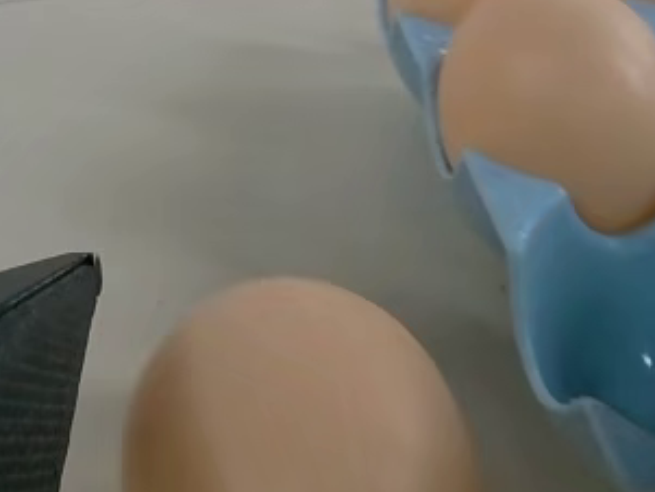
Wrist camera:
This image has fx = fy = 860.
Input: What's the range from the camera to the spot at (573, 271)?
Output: 5.0 inches
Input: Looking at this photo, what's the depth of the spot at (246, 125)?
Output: 7.7 inches
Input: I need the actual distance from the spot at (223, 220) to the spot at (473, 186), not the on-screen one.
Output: 2.1 inches
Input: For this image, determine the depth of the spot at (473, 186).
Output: 5.4 inches
